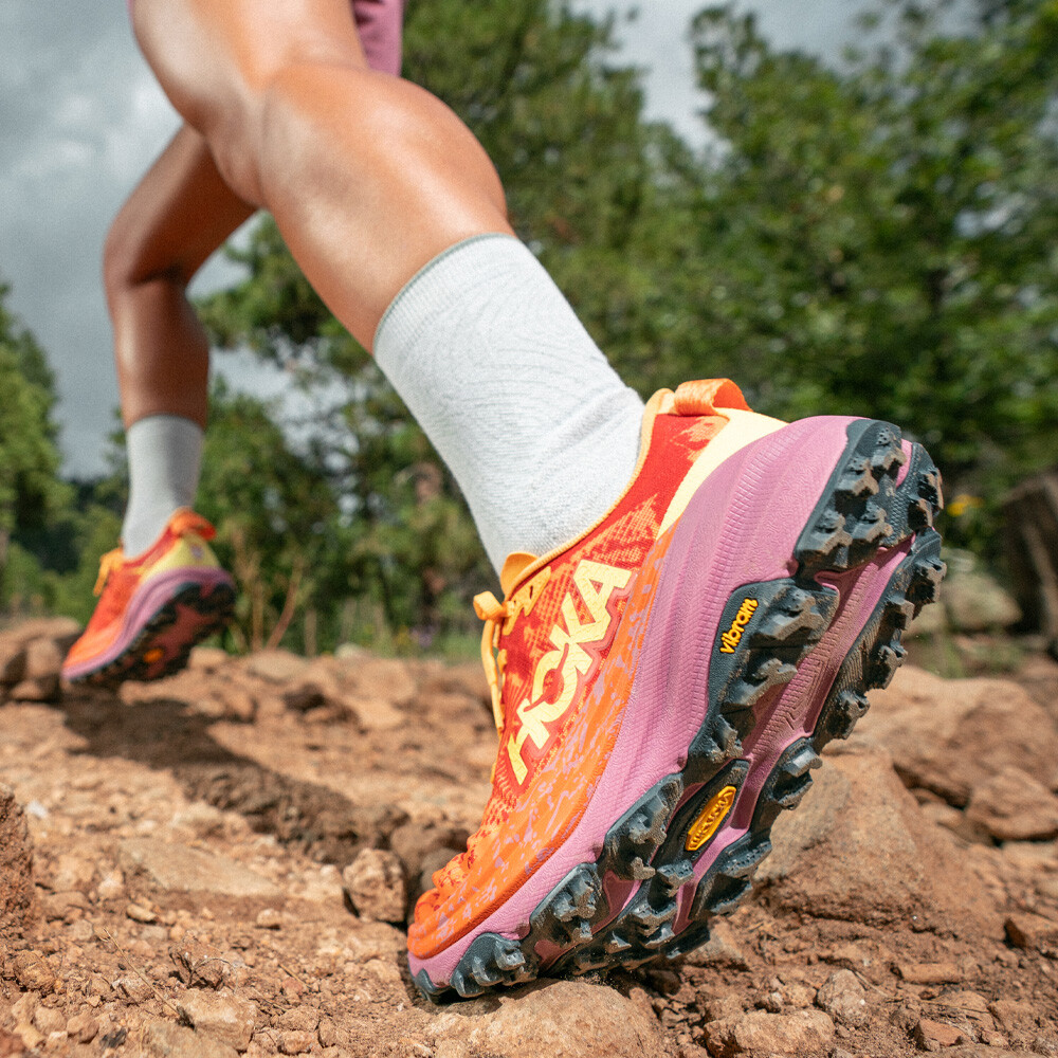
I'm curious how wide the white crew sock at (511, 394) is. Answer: 3.1 inches
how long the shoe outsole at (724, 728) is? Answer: 9.9 inches
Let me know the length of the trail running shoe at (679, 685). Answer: 10.0 inches
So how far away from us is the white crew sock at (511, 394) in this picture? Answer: 17.3 inches
